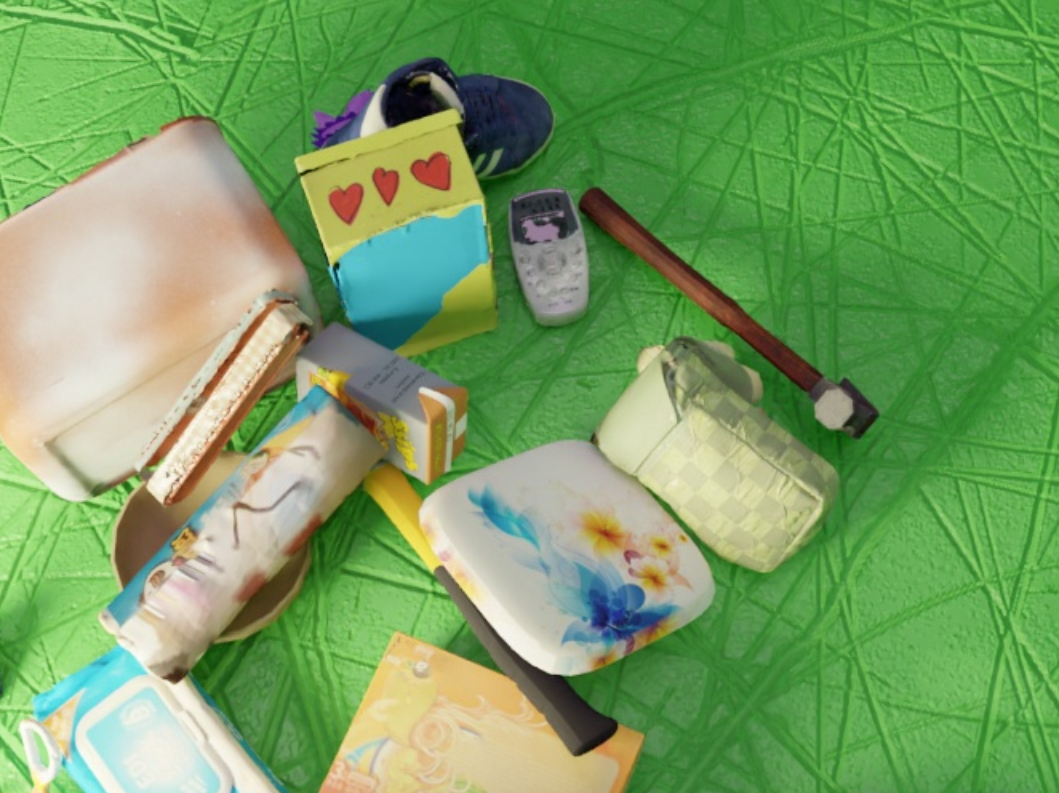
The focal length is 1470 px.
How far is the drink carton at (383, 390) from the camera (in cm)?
108.7
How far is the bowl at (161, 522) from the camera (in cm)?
112.0
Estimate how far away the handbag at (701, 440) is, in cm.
109.7
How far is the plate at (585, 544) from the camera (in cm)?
107.1
